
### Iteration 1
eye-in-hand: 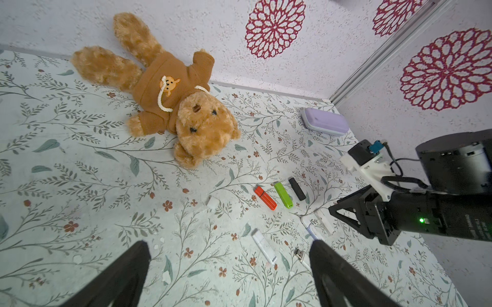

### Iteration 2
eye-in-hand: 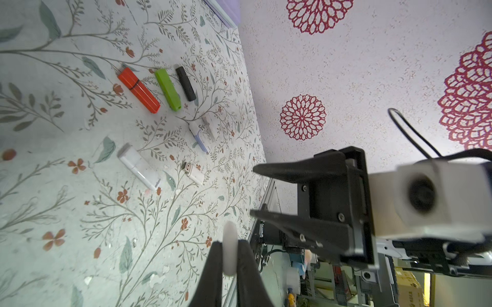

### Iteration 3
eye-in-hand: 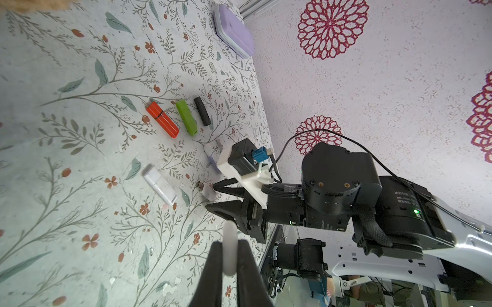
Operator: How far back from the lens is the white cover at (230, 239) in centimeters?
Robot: 8.7
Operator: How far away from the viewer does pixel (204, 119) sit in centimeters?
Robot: 31.9
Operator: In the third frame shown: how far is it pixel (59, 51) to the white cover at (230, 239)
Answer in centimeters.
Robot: 22.3
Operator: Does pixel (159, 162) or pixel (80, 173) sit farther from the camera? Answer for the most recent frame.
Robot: pixel (159, 162)
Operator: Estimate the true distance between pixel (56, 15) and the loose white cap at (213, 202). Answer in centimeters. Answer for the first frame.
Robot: 46.5
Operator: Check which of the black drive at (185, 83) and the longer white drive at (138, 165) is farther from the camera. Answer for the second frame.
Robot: black drive
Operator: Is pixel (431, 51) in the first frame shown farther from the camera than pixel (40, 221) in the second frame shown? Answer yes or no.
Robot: Yes.
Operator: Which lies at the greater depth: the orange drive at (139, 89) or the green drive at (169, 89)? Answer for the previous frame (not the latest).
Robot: green drive
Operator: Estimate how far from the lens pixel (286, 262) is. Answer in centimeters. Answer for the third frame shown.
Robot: 48.8
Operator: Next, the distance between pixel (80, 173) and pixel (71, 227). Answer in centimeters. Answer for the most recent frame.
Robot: 4.4
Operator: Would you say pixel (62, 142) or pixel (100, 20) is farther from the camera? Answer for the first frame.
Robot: pixel (100, 20)
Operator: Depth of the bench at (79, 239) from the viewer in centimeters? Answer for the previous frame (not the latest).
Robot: 14.1
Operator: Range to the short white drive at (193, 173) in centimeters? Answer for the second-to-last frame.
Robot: 27.1
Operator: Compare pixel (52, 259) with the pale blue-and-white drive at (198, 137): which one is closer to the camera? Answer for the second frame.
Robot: pixel (52, 259)
